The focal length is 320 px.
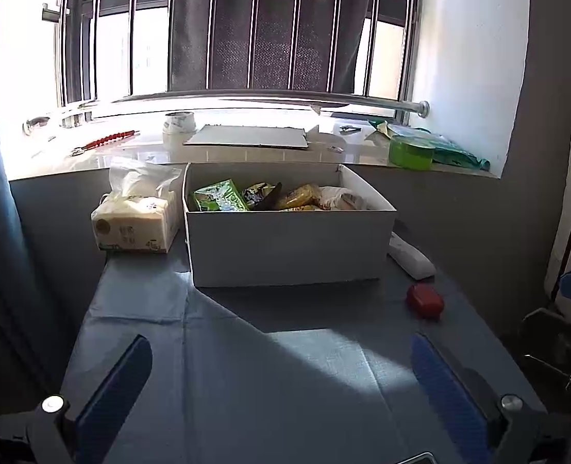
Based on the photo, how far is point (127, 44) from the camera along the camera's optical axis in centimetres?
75.2

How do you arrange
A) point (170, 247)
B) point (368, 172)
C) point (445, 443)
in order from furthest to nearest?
point (368, 172) → point (170, 247) → point (445, 443)

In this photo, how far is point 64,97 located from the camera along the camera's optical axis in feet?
2.48

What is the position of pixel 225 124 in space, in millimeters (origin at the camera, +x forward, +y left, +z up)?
(847, 167, 304)

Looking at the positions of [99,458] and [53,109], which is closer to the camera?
[99,458]

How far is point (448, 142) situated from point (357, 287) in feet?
2.08

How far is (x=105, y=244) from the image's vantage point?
476mm

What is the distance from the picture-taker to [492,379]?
306mm

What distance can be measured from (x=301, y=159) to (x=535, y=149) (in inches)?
25.40

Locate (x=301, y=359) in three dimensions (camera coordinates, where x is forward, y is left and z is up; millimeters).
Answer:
(339, -19, -144)

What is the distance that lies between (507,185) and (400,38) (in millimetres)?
660

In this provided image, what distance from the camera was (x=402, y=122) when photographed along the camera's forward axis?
1.13 meters

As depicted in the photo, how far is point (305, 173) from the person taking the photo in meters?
0.59

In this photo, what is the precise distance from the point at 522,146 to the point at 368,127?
49.9cm

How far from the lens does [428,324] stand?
0.39 metres

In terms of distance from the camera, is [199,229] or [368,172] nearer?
[199,229]

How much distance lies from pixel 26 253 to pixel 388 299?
2.255ft

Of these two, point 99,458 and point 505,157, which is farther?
point 505,157

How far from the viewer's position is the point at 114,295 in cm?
39.8

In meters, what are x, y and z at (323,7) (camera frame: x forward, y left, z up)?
(0.797, -0.119, 0.698)

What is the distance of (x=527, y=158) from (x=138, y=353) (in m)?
0.92

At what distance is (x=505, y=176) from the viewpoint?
66.9 cm

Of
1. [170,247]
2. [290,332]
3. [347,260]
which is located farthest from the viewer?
[170,247]
